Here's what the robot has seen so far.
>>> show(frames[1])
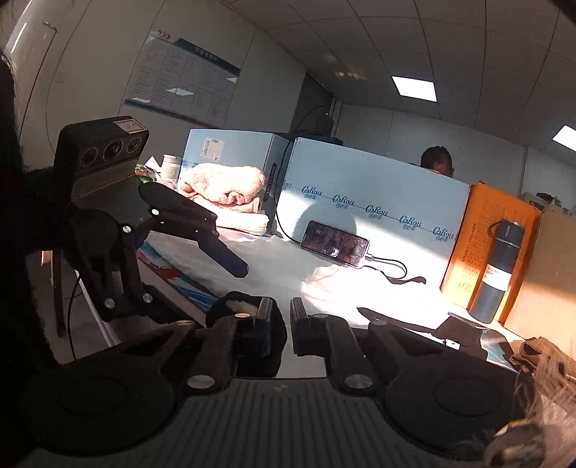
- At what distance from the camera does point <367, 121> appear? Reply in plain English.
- Looking through the camera, point <367, 121> is about 4.03 m away.
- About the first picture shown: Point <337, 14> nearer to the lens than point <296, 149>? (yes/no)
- no
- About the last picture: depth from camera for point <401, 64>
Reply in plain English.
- The camera is separated from point <401, 64> by 2.35 m.
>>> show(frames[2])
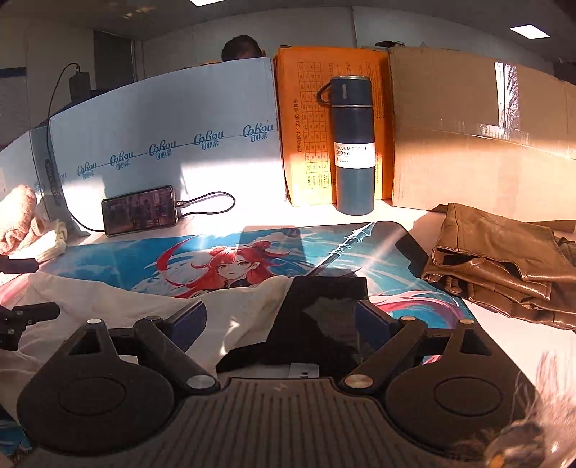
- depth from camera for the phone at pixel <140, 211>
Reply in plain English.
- The camera sees the phone at pixel <140, 211> at a depth of 0.45 m.
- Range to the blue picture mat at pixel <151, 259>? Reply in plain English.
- The image puts the blue picture mat at pixel <151, 259> at a depth of 0.35 m.
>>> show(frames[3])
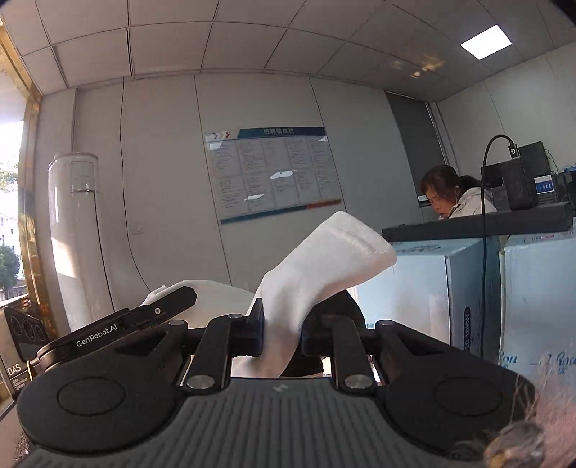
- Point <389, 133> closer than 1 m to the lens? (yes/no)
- no
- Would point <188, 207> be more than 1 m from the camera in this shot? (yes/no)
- yes
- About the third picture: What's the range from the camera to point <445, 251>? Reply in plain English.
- Measured from the camera, point <445, 251> is 0.28 m away.
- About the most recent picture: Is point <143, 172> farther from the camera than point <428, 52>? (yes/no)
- no
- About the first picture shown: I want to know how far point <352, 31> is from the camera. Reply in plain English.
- Relative to the camera, point <352, 31> sits at a depth of 2.04 m.
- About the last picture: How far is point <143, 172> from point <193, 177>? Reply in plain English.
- The actual distance between point <143, 172> and point <193, 177> is close to 0.38 m.
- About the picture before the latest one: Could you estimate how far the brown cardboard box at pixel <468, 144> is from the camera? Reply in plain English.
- The camera sees the brown cardboard box at pixel <468, 144> at a depth of 0.33 m.
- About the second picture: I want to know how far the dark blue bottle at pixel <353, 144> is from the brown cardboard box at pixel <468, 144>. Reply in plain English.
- distance from the dark blue bottle at pixel <353, 144> to the brown cardboard box at pixel <468, 144> is roughly 0.20 m
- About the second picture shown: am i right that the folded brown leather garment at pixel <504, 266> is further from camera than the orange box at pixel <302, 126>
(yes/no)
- no
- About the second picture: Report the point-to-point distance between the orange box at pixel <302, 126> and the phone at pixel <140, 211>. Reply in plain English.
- The distance from the orange box at pixel <302, 126> to the phone at pixel <140, 211> is 0.33 m.
